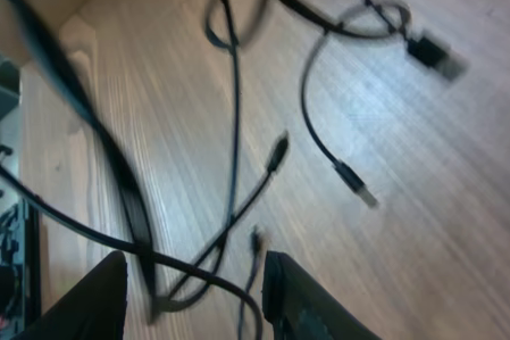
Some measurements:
Where does the plug at <427, 49> sit laterally compared with the fingertips?
[A] 7.7 in to the left [B] 7.7 in to the right
Answer: B
How far forward until the jaws are level with the plug at <427, 49>?
[A] 9.8 in [B] 38.6 in [C] 19.5 in
Answer: A
